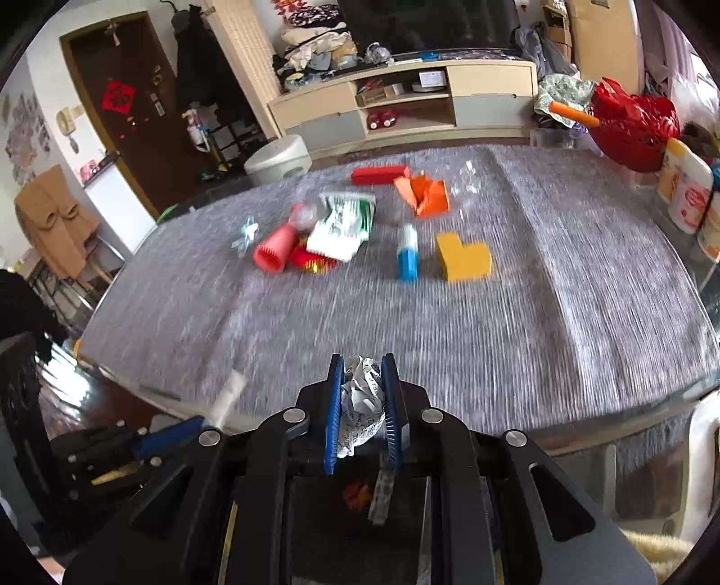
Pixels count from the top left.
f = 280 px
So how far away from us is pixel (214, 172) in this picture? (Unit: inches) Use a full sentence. Seen from the camera, pixel (214, 172) lies at a depth of 78.6 inches.
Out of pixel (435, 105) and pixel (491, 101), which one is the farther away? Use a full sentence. Ranking pixel (435, 105) and pixel (491, 101) by depth, the farther comes out as pixel (435, 105).
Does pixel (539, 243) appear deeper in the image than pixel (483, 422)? yes
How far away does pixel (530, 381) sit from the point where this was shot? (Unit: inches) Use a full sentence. Looking through the camera, pixel (530, 381) is about 5.9 inches away.
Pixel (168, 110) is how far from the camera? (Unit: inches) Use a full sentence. From where the picture was taken, pixel (168, 110) is about 61.7 inches away.
